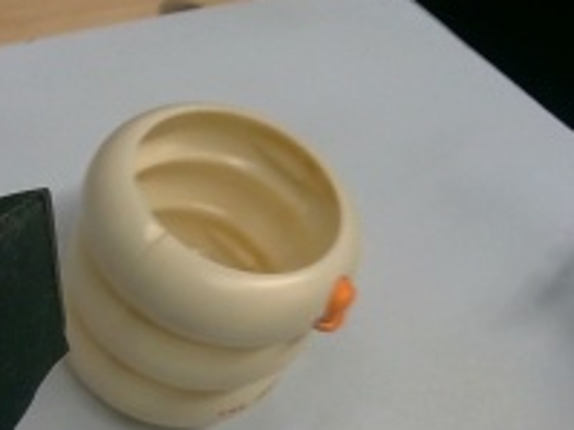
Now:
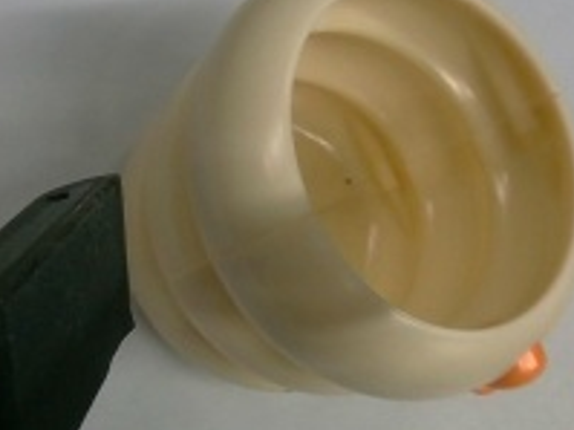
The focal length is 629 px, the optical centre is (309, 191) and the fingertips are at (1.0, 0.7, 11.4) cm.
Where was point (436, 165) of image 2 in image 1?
[271, 230]
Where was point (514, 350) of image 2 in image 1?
[329, 283]
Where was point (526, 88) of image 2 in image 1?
[293, 153]
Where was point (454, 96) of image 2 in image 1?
[250, 174]
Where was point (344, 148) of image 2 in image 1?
[212, 251]
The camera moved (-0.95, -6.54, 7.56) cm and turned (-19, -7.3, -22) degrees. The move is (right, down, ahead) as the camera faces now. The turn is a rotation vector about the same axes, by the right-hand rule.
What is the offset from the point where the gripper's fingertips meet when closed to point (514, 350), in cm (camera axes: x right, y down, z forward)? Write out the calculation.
In image 1: (329, 283)
Lens distortion: small
Corrected for the turn = (329, 283) rotated by (19, 7.3, 22) degrees = (413, 94)
Disparity in y = 94 - 350 = -256 px
Pixels from centre = 94 - 191 = -97 px
Depth = (focal length * move down - pixels from centre * move ahead) / disparity = (629 * (-6.54) - (-97) * 7.56) / (-256) = (-4113.66 - (-733.32)) / (-256) = -3380.34 / (-256) = 13.2 cm
Right of the camera = (x - centre x) * depth / focal length = (514 - 309) * 13.2 / 629 = 4.3 cm
Down from the camera = (y - centre y) * depth / focal length = (350 - 191) * 13.2 / 629 = 3.3 cm
Offset = (right, down, depth) - fingertips = (4.3, 3.3, 13.2) - (1.0, 0.7, 11.4) = (3.3, 2.6, 1.8) cm
Between the fingers? no
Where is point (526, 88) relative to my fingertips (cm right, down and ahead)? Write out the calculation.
In image 1: (293, 153)
Lens distortion: small
Corrected for the turn = (293, 153) rotated by (19, 7.3, 22) degrees = (433, -52)
Disparity in y = -52 - 88 = -140 px
Pixels from centre = -52 - 191 = -243 px
Depth = (focal length * move down - pixels from centre * move ahead) / disparity = (629 * (-6.54) - (-243) * 7.56) / (-140) = (-4113.66 - (-1837.08)) / (-140) = -2276.58 / (-140) = 16.3 cm
Right of the camera = (x - centre x) * depth / focal length = (526 - 309) * 16.3 / 629 = 5.6 cm
Down from the camera = (y - centre y) * depth / focal length = (88 - 191) * 16.3 / 629 = -2.7 cm
Offset = (right, down, depth) - fingertips = (5.6, -2.7, 16.3) - (1.0, 0.7, 11.4) = (4.6, -3.4, 4.9) cm
Between the fingers? no
